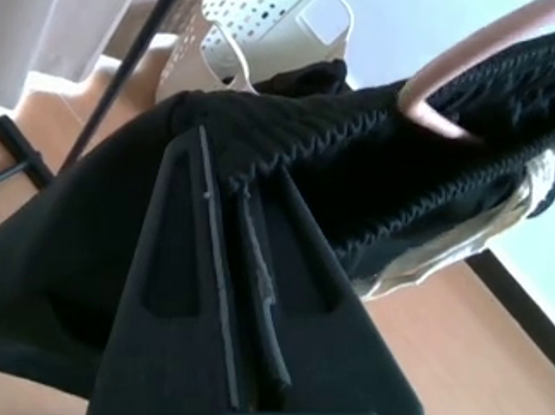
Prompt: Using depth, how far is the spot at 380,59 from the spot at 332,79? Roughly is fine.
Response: 2 feet.

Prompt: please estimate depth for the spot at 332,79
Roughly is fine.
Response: 4 feet.

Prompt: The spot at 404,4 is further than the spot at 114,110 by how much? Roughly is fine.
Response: 1 foot.

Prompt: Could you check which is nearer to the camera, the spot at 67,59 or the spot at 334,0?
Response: The spot at 67,59.

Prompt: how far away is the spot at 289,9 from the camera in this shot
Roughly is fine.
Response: 4 feet.

